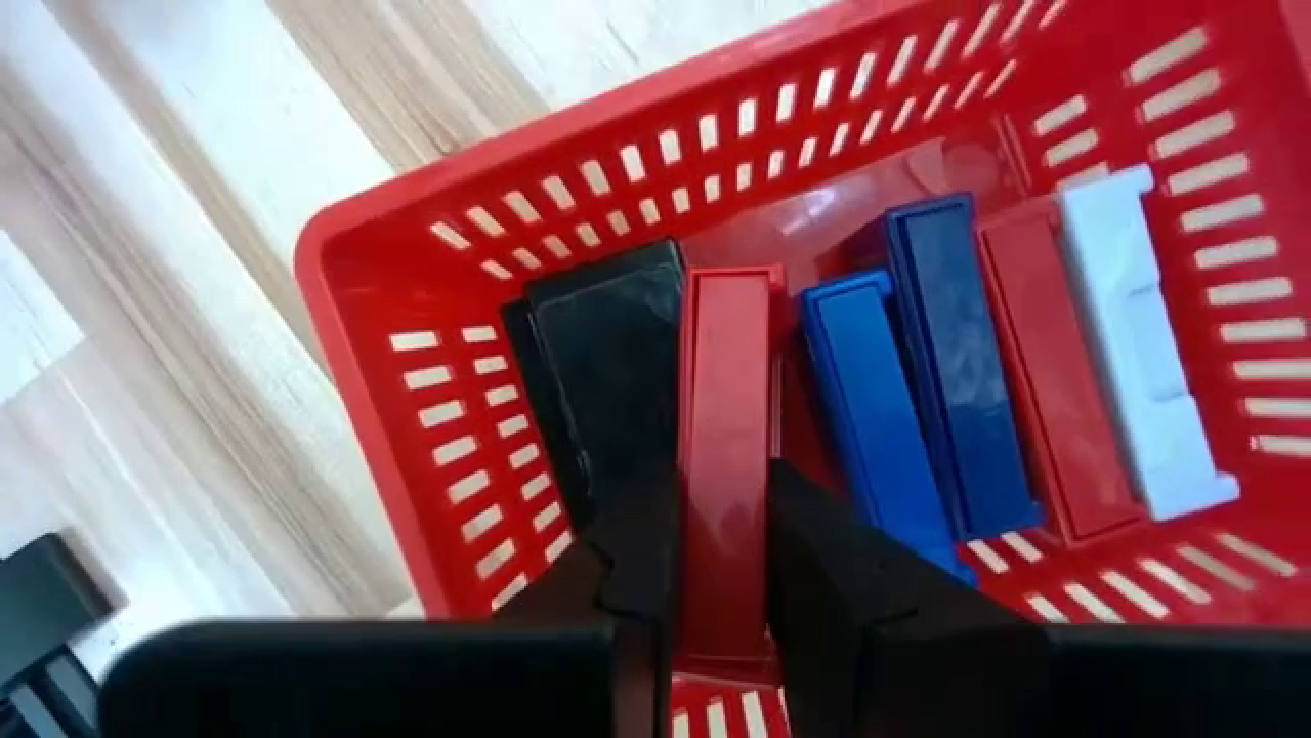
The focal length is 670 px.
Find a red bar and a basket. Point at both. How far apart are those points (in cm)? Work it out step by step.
Red bar: pixel (1076, 468), depth ≈ 11.9 cm
Basket: pixel (863, 111), depth ≈ 12.6 cm
Gap in the image plane ≈ 7.6 cm
Depth gap = 12.6 − 11.9 = 0.7 cm
Straight-line distance = √(gap in the image plane² + depth gap²) = √(7.6² + 0.7²) = 7.6 cm
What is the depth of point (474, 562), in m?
0.116
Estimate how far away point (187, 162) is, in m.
0.162
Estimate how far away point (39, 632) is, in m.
0.161
